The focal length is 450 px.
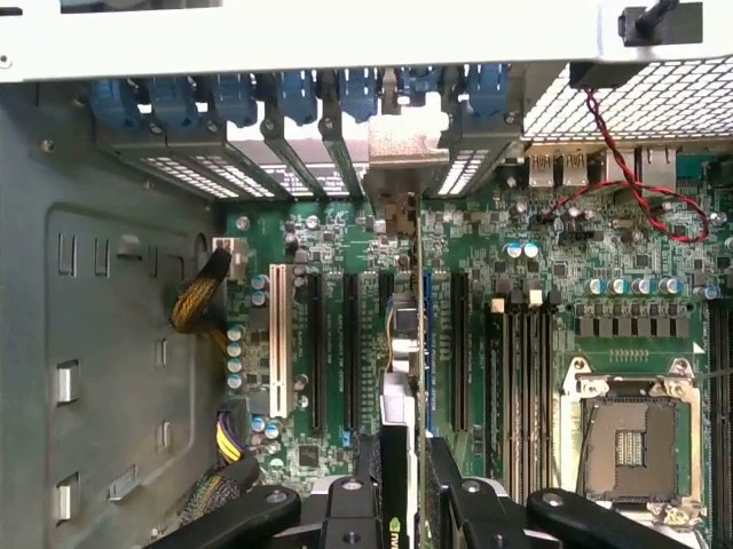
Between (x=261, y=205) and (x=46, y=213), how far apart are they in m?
0.14

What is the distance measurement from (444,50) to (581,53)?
0.108 ft

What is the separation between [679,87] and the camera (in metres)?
0.16

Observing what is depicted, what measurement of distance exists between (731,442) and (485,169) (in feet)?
0.69

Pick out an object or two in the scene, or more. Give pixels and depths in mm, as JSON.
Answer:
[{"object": "large green motherboard", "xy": [549, 252], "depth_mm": 257}, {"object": "blue plastic latches", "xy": [298, 97], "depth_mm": 143}]

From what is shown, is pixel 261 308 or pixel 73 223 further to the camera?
pixel 261 308

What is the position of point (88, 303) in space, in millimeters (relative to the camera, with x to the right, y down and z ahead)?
(-98, 8, 159)

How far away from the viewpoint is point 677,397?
0.25 metres

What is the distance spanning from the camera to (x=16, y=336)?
128mm

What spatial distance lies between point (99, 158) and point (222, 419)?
143 millimetres

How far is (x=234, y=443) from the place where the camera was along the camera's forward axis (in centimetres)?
22.8

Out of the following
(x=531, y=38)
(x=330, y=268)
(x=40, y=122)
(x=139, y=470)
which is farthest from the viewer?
(x=330, y=268)

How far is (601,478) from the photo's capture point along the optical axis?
25.1 centimetres

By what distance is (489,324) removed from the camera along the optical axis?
257mm

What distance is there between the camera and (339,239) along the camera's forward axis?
0.867 feet

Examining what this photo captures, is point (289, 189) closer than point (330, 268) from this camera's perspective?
Yes

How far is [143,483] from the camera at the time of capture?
0.19 metres

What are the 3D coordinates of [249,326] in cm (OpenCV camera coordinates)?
(-6.8, 2.7, 26.2)
